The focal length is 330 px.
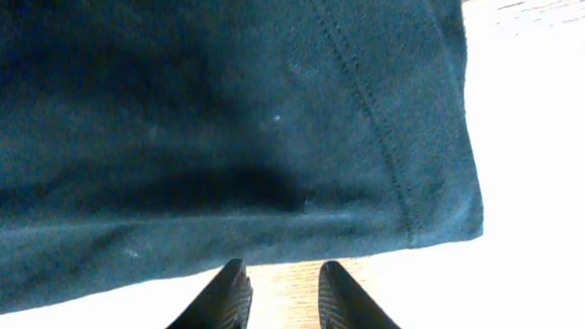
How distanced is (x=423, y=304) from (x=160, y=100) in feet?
0.45

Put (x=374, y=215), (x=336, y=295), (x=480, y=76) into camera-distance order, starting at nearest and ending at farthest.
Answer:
1. (x=336, y=295)
2. (x=480, y=76)
3. (x=374, y=215)

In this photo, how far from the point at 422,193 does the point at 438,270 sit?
44 mm

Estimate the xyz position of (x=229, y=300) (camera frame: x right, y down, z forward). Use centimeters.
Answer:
(-1.4, 2.9, 7.0)

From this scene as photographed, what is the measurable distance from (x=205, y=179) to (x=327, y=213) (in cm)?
4.3

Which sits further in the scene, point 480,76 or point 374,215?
point 374,215

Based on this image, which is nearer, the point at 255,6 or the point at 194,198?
the point at 255,6

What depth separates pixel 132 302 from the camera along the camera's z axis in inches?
6.43

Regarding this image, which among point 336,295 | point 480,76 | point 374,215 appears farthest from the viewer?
point 374,215

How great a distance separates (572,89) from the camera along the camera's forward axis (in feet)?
0.30

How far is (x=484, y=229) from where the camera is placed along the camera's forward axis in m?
0.12

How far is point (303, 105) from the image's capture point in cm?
9.8

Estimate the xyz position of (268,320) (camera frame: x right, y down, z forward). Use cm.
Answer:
(-1.2, 7.6, 15.9)

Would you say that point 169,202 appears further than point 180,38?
Yes

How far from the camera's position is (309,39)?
8.9 centimetres

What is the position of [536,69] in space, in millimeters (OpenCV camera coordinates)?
(67, -26, 91)

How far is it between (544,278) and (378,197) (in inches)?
3.19

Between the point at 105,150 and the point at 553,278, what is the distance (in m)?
0.17

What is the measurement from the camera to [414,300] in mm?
145

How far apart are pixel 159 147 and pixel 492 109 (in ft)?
0.34

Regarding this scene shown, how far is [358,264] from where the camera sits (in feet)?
0.45

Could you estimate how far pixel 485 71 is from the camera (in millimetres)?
92

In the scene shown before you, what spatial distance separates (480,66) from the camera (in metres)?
0.09
